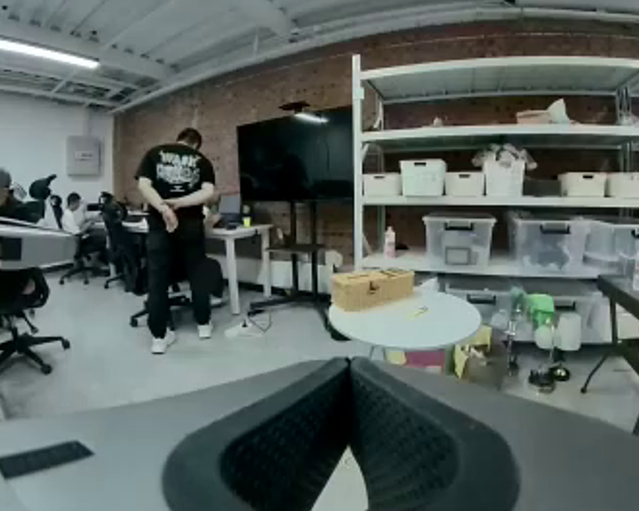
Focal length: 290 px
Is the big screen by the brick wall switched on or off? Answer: The big screen looks switched off, as it is dark.
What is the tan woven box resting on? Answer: a round white table
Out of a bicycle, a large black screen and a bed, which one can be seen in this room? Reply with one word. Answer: screen
How much further from the lens than pixel column 562, row 184 is pixel column 378, row 74? No need to be exact. Answer: approx. 1 foot
how far is pixel column 378, row 74 from the table at column 407, row 320 in real life
No need to be exact. Answer: approx. 5 feet
Judging from the image, how far is pixel column 324, row 41 from pixel column 581, row 53? No need to be exact. Answer: approx. 7 feet
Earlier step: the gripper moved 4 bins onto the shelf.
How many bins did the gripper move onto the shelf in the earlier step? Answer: The gripper moved 4 bins onto the shelf.
Pixel column 324, row 41 closer than the table at column 407, row 320? Answer yes or no. Answer: no
